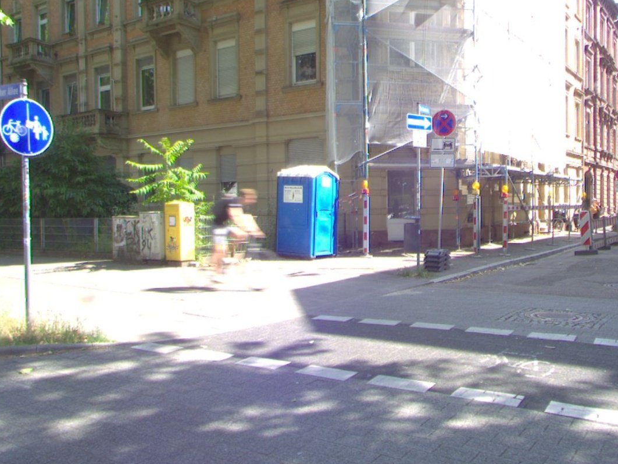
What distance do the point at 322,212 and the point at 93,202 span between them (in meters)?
6.68

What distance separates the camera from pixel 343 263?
13.7 m

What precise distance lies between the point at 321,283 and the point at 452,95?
959 centimetres

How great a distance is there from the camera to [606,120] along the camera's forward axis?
124 ft

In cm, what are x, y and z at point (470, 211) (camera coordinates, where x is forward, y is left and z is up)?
(1751, -511, 62)

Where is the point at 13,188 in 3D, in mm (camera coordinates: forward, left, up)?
(19141, 9213, 1329)

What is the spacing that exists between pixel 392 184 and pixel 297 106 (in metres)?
3.97

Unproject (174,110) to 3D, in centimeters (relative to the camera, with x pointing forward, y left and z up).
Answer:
(2257, 510, 452)

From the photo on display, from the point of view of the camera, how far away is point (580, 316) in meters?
6.98

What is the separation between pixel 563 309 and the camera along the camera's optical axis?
7.59 m

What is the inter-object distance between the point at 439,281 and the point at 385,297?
2.54 m

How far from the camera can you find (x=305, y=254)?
14.2 m

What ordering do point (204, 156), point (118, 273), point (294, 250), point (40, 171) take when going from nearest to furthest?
point (118, 273) → point (294, 250) → point (40, 171) → point (204, 156)

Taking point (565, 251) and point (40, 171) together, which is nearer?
point (40, 171)

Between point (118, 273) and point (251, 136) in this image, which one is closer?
point (118, 273)

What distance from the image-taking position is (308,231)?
14207 mm

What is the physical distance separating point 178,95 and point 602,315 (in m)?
18.9

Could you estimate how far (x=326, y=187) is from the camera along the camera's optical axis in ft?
47.4

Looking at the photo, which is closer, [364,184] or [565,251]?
[364,184]

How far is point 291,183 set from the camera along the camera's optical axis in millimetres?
14448

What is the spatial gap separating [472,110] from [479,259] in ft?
12.9

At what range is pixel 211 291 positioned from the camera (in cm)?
986

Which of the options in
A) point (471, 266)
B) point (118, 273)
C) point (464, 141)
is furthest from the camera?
point (464, 141)
